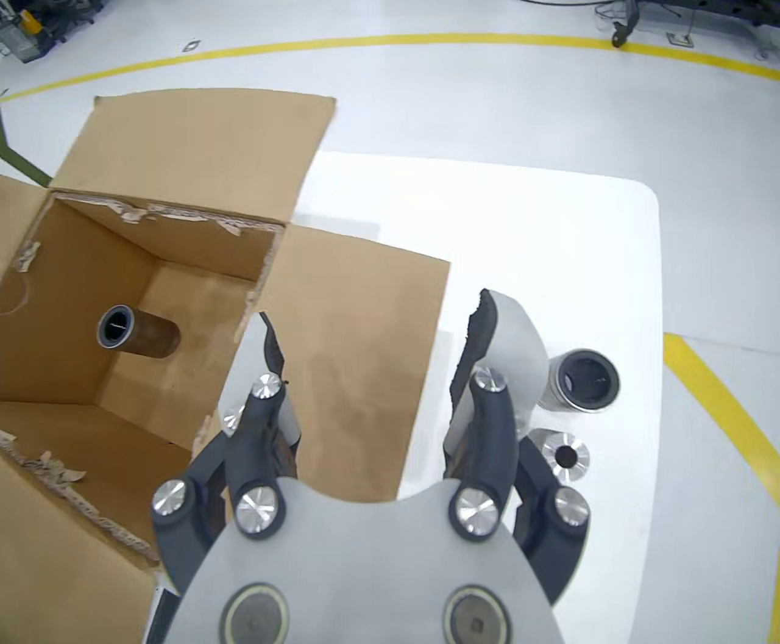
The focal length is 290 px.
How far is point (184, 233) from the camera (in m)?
0.28
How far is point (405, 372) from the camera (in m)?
0.17
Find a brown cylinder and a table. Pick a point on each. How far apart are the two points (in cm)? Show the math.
Brown cylinder: at (144, 332), depth ≈ 32.0 cm
Table: at (548, 244), depth ≈ 34.0 cm
Gap across the image ≈ 48.2 cm
Depth gap = 34.0 - 32.0 = 2.0 cm
Straight-line distance = sqrt(gap across the image^2 + depth gap^2) = sqrt(48.2^2 + 2.0^2) = 48.2 cm
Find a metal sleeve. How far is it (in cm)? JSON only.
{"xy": [581, 382], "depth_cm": 26.5}
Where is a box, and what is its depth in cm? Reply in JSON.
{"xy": [183, 152], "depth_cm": 24.2}
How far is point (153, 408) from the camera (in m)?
0.35
